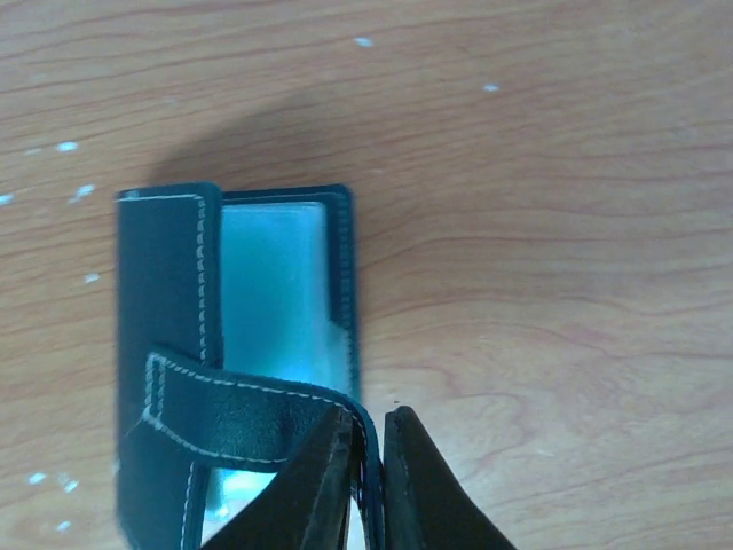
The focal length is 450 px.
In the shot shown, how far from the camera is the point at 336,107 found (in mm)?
159

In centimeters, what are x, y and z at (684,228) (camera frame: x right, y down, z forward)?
(10.9, -1.5, 15.3)

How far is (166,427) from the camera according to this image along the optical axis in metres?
0.111

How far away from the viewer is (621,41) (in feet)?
0.500

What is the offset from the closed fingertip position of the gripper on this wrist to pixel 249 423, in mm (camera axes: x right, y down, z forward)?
(-27, 0, 1)

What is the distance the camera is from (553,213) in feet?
0.509

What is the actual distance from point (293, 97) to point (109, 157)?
0.237ft

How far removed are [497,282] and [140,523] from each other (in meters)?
0.133

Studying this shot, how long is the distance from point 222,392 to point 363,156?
96mm

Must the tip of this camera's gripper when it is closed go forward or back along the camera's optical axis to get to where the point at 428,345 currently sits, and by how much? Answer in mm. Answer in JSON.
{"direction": "forward", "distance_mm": 63}

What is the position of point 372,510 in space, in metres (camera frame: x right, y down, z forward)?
(0.001, 0.041, 0.076)

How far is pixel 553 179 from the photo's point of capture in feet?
0.508

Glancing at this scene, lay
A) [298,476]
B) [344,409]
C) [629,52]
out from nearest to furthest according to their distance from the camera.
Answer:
[298,476]
[344,409]
[629,52]

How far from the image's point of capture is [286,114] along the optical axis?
160mm

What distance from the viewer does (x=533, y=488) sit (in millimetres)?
158

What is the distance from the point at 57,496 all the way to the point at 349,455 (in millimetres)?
159

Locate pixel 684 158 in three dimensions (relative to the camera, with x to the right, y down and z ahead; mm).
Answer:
(109, -39, 152)

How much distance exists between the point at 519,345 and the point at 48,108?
193 millimetres

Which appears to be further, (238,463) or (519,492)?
(519,492)

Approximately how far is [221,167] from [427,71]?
81mm

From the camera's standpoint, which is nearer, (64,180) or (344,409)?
(344,409)

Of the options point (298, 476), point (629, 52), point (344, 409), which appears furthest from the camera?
point (629, 52)

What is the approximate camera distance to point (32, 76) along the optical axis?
16.6 centimetres

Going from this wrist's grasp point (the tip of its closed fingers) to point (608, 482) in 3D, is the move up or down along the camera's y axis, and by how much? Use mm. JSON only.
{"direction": "down", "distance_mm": 41}

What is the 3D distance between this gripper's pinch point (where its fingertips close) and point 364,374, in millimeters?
65

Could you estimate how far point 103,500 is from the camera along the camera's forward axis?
0.549 ft

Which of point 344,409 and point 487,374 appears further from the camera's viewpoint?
point 487,374
